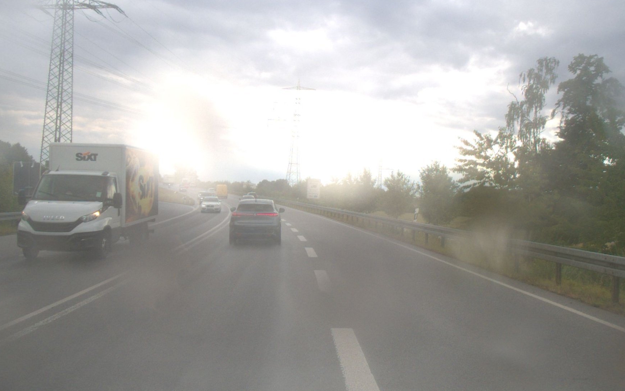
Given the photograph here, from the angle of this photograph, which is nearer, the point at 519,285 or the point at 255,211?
the point at 519,285

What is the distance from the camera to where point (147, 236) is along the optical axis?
65.1 feet

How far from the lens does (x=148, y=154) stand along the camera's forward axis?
18723 millimetres

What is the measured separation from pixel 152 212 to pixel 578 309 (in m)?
14.4

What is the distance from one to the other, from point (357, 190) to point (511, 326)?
5275cm

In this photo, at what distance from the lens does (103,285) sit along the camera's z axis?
33.5 ft

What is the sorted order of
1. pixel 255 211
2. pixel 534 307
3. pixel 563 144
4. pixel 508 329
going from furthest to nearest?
pixel 563 144 → pixel 255 211 → pixel 534 307 → pixel 508 329

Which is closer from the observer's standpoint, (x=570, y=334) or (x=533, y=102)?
(x=570, y=334)

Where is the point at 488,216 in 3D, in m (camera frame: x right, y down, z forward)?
(8.44, 0.98, 27.92)

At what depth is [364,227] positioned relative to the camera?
3124cm

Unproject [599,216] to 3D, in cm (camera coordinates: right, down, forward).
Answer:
(964, 68, 1957)

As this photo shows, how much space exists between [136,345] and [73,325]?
4.29 feet

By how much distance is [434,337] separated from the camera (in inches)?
264

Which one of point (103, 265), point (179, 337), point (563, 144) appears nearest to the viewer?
point (179, 337)

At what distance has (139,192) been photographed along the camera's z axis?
57.8 feet

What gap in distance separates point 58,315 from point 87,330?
3.53ft

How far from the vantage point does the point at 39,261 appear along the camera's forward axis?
47.7 ft

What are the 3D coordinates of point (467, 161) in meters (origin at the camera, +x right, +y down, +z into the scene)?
(8.01, -1.66, 30.06)

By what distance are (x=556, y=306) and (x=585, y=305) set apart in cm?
41

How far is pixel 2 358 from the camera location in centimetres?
558

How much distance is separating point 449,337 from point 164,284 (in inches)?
228

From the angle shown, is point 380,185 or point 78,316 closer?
point 78,316

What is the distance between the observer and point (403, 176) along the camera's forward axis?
49201 millimetres
